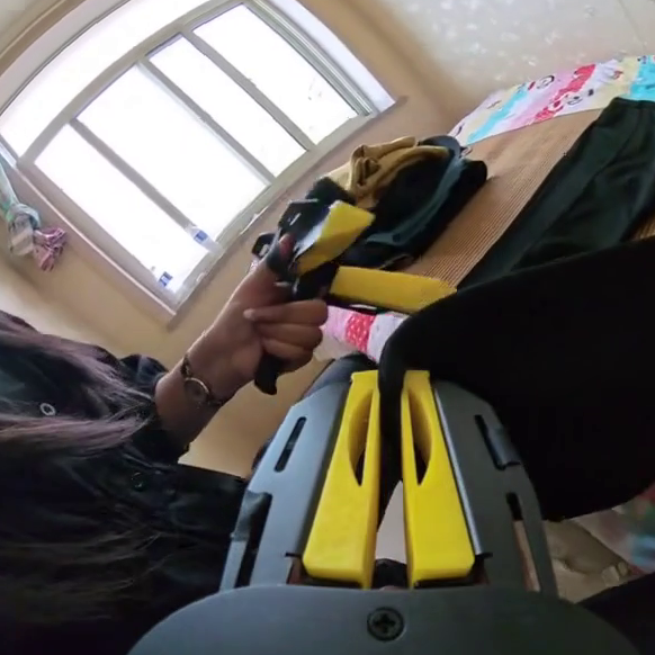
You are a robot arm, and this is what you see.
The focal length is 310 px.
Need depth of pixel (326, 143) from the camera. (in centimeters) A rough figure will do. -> about 180 cm
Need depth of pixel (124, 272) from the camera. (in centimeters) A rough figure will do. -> about 157 cm
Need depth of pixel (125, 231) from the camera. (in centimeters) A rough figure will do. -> about 158 cm
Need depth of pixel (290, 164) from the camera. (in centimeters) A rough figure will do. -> about 178 cm
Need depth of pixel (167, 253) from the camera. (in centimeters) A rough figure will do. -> about 167 cm
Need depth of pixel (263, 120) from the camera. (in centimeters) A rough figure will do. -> about 171 cm
